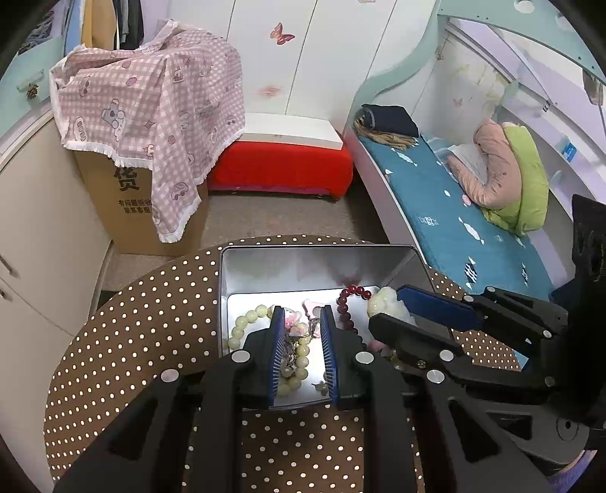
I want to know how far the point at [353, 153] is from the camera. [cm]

Around 123.5 centimetres.

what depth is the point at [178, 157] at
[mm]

Close to 532 millimetres.

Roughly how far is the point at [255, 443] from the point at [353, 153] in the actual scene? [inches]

Estimated: 53.3 inches.

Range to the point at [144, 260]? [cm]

92.6 centimetres.

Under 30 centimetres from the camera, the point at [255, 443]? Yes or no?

yes

